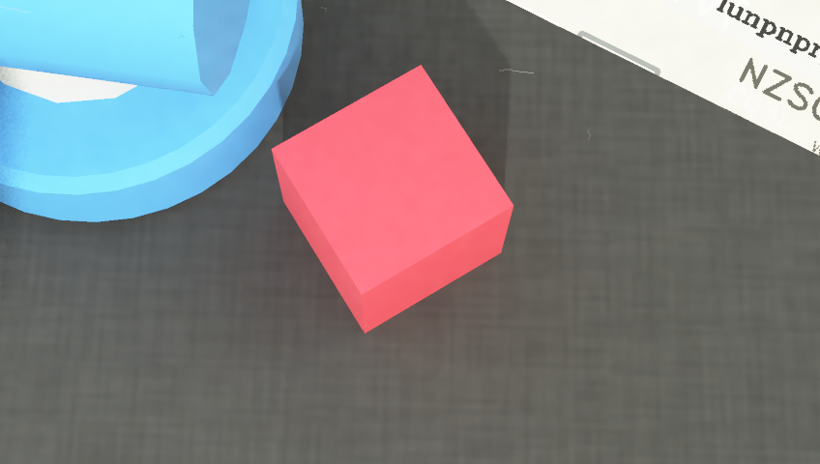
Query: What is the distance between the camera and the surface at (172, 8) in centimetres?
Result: about 33.5cm
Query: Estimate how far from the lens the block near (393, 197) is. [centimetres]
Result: about 40.0cm
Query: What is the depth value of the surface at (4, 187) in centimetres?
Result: about 42.0cm
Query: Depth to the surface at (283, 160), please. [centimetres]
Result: about 40.2cm
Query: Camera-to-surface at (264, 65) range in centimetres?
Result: about 42.5cm
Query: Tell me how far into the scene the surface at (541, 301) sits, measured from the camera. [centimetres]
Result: about 44.2cm
